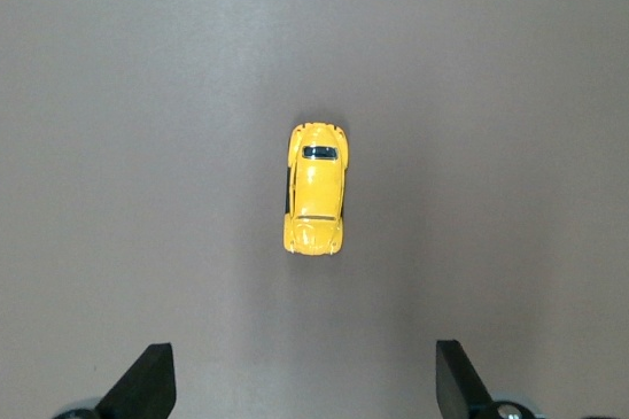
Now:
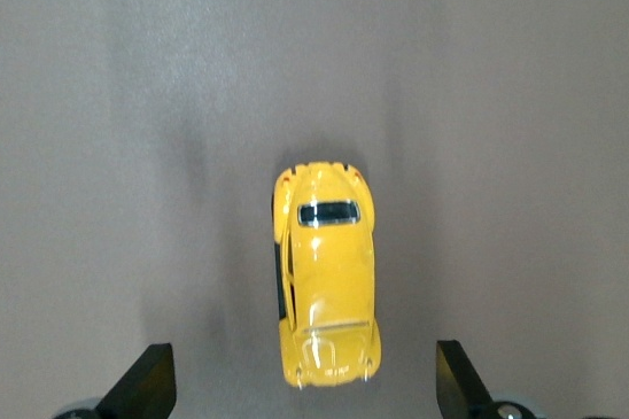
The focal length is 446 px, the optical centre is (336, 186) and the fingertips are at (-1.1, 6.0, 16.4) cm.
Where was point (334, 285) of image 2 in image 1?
[317, 194]
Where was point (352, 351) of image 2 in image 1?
[325, 236]
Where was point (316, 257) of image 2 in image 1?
[310, 177]
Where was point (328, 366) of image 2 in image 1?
[310, 243]
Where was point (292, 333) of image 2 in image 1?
[291, 219]
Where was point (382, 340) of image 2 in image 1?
[345, 236]
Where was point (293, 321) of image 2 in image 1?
[292, 213]
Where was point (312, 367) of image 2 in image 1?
[301, 243]
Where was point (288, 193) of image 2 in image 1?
[299, 138]
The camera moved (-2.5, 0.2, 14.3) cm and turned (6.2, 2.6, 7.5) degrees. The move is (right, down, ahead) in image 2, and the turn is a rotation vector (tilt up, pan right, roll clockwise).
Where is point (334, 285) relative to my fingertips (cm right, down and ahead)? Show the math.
Same point in image 1: (317, 194)
Lens distortion: small
With the camera's turn undone = (317, 194) rotated by (-6.2, -2.6, -7.5) degrees = (301, 246)
Shift in y = 246 - 285 = -39 px
Pixels from centre = 246 - 186 = 60 px
Depth = (focal length * move down - pixels from centre * move ahead) / shift = (446 * 0.2 - 60 * 14.3) / (-39) = (89.2 - 858) / (-39) = -768.8 / (-39) = 19.7 cm
Right of the camera = (x - centre x) * depth / focal length = (334 - 336) * 19.7 / 446 = -0.1 cm
Down from the camera = (y - centre y) * depth / focal length = (285 - 186) * 19.7 / 446 = 4.4 cm
From the fingertips = (right, down, depth) - fingertips = (-0.1, 4.4, 19.7) - (-1.1, 6.0, 16.4) = (1.0, -1.6, 3.3) cm
If I closed now, would that point be between the fingertips? no
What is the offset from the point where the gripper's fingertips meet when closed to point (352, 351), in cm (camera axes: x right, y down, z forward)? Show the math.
Same point in image 1: (325, 236)
Lens distortion: small
With the camera's turn undone = (325, 236) rotated by (-6.2, -2.6, -7.5) degrees = (314, 288)
Shift in y = 288 - 351 = -63 px
Pixels from centre = 288 - 186 = 102 px
Depth = (focal length * move down - pixels from centre * move ahead) / shift = (446 * 0.2 - 102 * 14.3) / (-63) = (89.2 - 1458.6) / (-63) = -1369.4 / (-63) = 21.7 cm
Right of the camera = (x - centre x) * depth / focal length = (352 - 336) * 21.7 / 446 = 0.8 cm
Down from the camera = (y - centre y) * depth / focal length = (351 - 186) * 21.7 / 446 = 8.0 cm
From the fingertips = (right, down, depth) - fingertips = (0.8, 8.0, 21.7) - (-1.1, 6.0, 16.4) = (1.9, 2.0, 5.3) cm
If I closed now, would that point be between the fingertips? no
